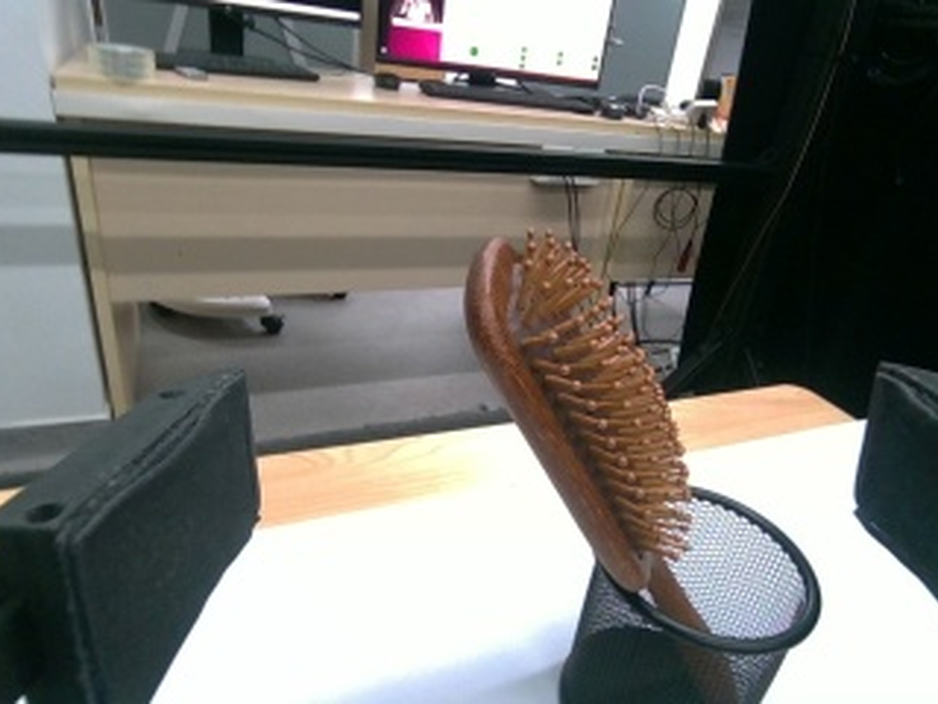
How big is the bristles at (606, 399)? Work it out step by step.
Real size: about 10.8 cm
Edges: (522, 259), (685, 530)
Apparent size = sqrt((685 - 522)^2 + (530 - 259)^2) = 316 px
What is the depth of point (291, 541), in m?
0.36
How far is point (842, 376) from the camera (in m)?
1.48
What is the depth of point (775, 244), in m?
1.38
